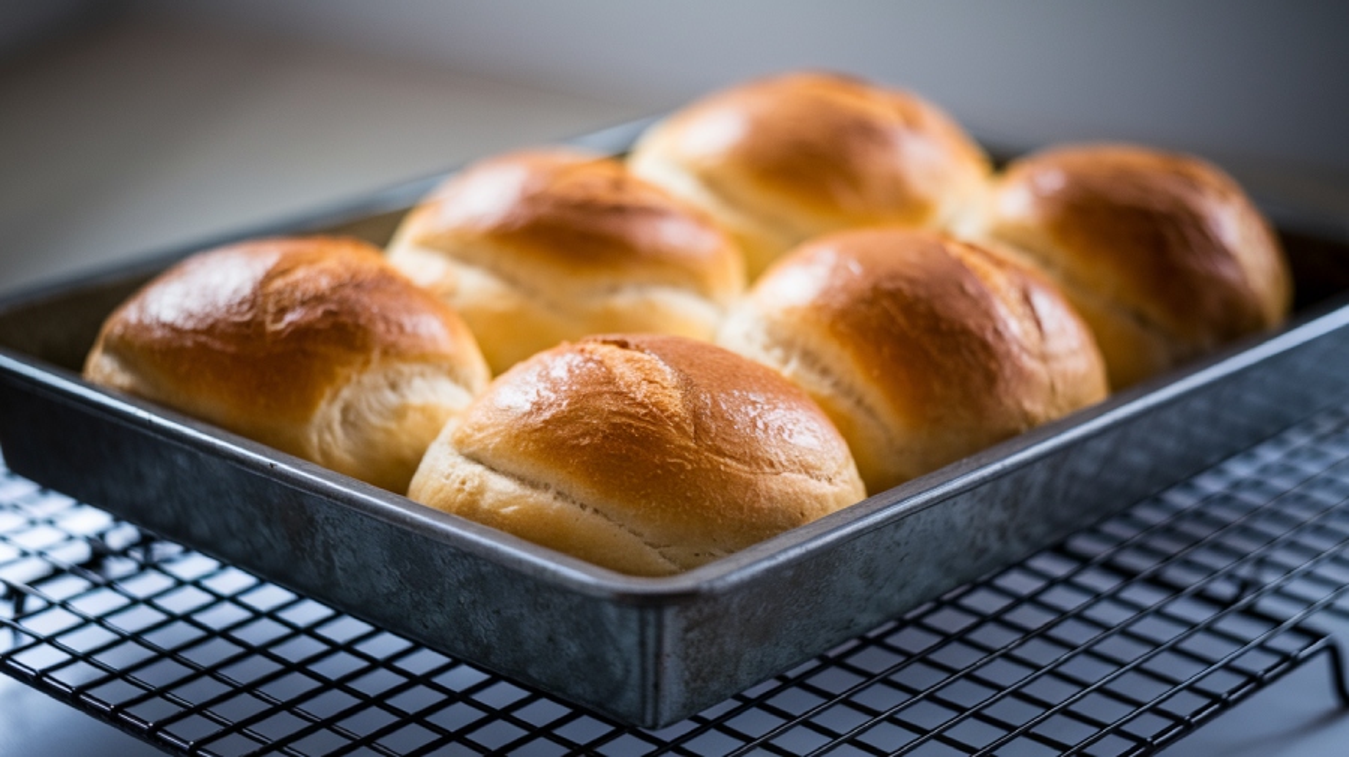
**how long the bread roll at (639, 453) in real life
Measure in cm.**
9 centimeters.

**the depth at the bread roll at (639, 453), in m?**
0.47 meters.

